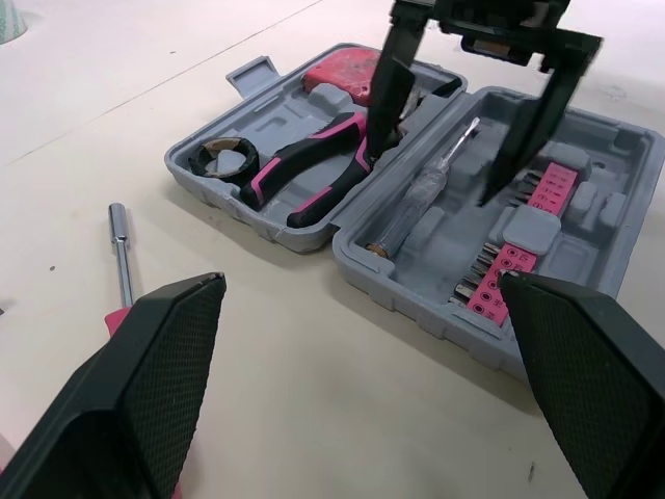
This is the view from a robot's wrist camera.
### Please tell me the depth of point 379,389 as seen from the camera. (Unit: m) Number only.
0.169

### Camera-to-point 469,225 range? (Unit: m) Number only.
0.215

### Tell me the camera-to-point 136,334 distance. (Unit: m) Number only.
0.066

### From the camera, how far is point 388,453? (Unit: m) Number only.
0.153

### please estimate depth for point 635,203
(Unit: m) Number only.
0.209

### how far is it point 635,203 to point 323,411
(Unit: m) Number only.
0.190

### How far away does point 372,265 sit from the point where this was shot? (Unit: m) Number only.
0.188

